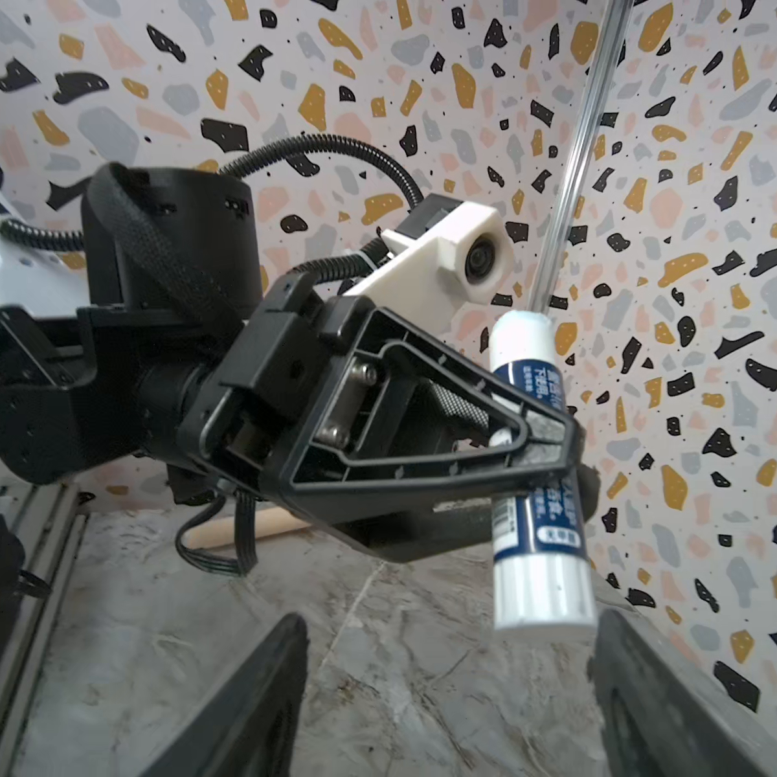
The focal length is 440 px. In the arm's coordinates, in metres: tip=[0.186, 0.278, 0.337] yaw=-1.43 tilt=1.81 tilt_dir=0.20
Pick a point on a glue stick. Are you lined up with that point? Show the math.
Glue stick: at (544, 592)
Going straight down, the gripper lands: below the image
Gap right in the image ≈ 0.020 m
Gap up in the image ≈ 0.008 m
Image right, in the arm's axes = (cos(yaw), sin(yaw)) = (cos(-1.43), sin(-1.43)) = (0.140, -0.990)
Image up, in the arm's axes = (-sin(yaw), cos(yaw)) = (0.990, 0.140)
Move = gap right × image right + gap up × image up = 0.020 × (0.140, -0.990) + 0.008 × (0.990, 0.140) = (0.011, -0.019) m
Target = tip + move = (0.186, 0.278) + (0.011, -0.019) = (0.197, 0.259) m
Length of the move = √(0.011² + (-0.019)²) = 0.022 m
Lined up (within 0.02 m)? 0.022 ≥ 0.02, so no
